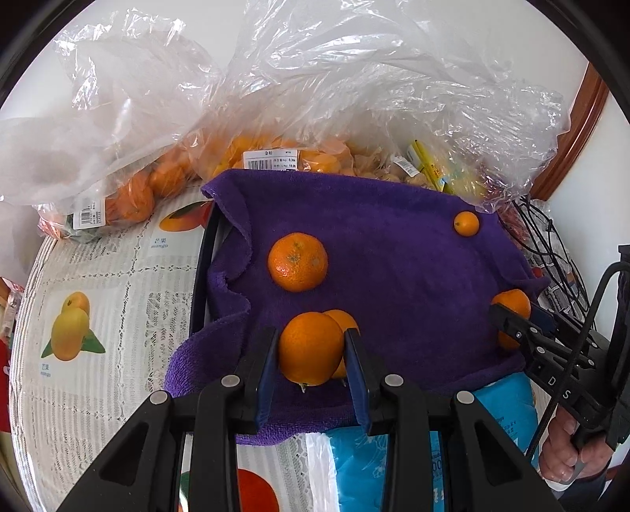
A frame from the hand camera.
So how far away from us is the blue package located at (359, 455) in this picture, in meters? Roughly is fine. 0.08
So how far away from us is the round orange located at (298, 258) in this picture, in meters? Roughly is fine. 0.16
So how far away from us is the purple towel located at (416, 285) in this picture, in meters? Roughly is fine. 0.20
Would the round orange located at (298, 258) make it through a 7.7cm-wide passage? Yes
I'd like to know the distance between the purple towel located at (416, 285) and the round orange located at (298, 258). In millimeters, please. 114
